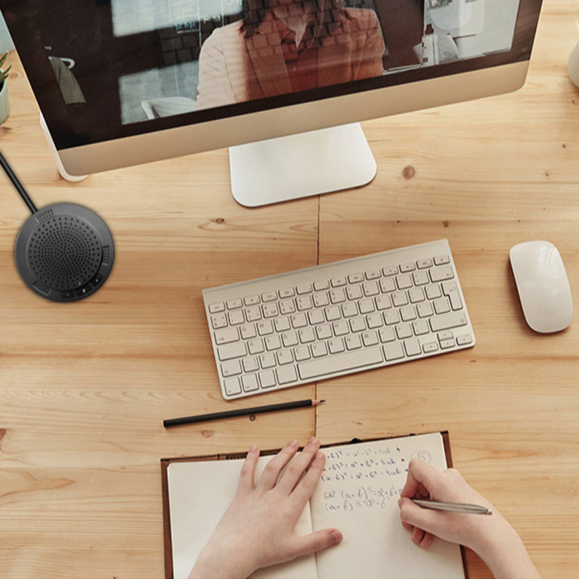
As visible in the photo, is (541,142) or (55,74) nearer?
(55,74)

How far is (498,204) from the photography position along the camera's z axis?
2.91 ft

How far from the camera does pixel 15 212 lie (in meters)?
0.89

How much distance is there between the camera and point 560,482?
2.51 feet

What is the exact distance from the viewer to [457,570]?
0.73 m

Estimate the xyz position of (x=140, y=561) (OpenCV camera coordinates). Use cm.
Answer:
(-17, 31, 75)

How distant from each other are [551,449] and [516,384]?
84mm

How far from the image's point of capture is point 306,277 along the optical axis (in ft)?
2.74

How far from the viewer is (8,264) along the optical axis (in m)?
0.86

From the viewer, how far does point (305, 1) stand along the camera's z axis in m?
0.66

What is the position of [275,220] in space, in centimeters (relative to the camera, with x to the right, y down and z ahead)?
(-2, -9, 88)

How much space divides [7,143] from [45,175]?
0.07 metres

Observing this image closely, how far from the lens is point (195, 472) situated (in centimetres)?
77

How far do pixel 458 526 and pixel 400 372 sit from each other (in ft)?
0.61

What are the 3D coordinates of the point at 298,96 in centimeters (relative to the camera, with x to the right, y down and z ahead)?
(1, -22, 74)

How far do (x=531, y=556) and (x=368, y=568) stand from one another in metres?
0.18

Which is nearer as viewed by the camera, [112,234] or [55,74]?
[55,74]

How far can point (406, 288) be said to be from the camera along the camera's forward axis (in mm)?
826

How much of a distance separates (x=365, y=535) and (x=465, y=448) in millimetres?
156

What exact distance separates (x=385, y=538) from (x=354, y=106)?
1.62 feet

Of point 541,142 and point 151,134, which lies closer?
point 151,134
